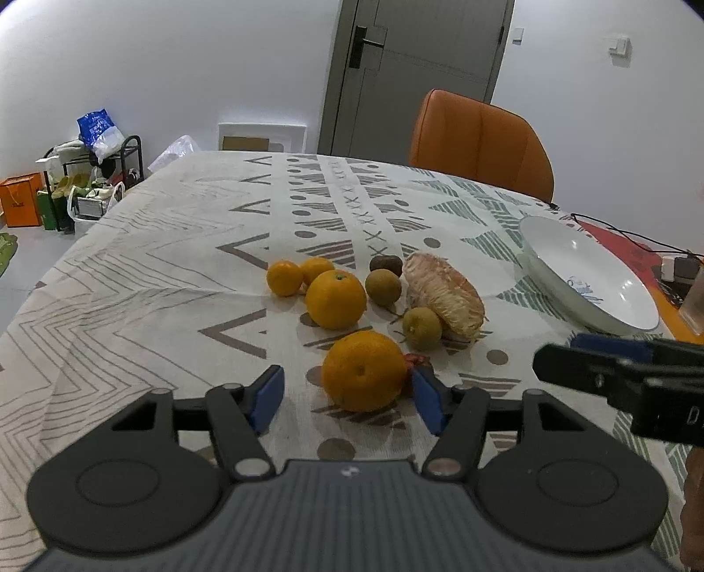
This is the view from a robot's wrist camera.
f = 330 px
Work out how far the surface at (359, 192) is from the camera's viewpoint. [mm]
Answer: 390 mm
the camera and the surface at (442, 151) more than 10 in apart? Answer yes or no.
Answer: Yes
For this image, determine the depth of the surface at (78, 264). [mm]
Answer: 207 mm
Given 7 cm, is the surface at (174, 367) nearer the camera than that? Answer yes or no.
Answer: No
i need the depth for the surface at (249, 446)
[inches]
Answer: 2.6 in
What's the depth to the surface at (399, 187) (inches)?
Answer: 16.7 in
